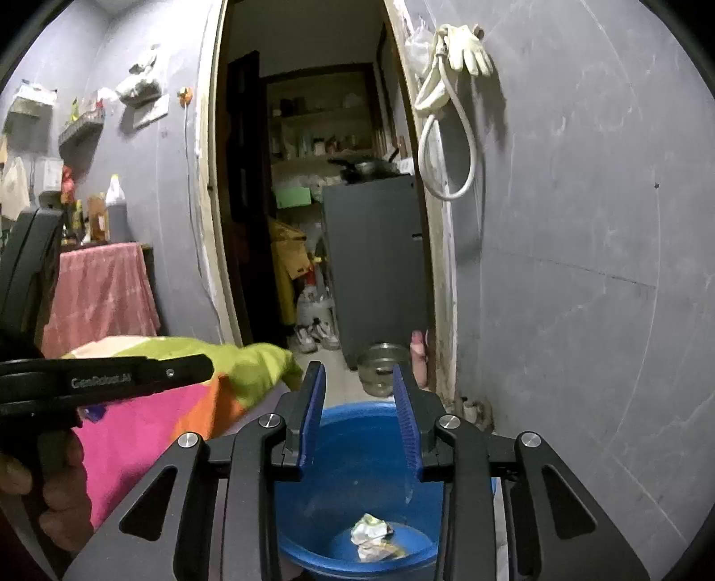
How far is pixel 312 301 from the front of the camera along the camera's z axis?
169.5 cm

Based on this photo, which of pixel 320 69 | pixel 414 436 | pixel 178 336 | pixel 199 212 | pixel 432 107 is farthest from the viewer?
pixel 320 69

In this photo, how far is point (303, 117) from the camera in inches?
70.18

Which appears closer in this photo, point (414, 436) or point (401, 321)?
point (414, 436)

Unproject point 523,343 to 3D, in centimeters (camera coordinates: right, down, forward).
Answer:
(42.3, 11.3, 58.9)

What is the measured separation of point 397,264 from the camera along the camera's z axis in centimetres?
116.8

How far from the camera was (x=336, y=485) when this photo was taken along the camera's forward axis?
367 millimetres

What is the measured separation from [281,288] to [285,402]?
164.5 centimetres

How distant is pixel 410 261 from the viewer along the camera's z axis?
1171mm

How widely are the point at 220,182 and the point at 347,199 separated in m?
0.52

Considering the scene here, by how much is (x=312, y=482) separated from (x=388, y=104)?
2.10 m

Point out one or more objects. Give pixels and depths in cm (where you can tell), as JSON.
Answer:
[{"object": "brownish scrap", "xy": [390, 552]}, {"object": "blue bucket", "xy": [349, 411], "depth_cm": 37.1}, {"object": "crumpled white-green wrapper", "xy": [370, 532], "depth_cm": 33.9}, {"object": "grey cabinet", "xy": [376, 264], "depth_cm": 115.9}]

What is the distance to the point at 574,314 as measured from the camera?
0.40 metres

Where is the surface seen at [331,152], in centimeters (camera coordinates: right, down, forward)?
(-17.7, -109.8, 186.2)

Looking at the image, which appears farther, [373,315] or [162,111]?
[373,315]

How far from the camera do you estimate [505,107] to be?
46.1cm

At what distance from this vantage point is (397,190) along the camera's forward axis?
110.5 cm

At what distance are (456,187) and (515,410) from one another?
66.5cm
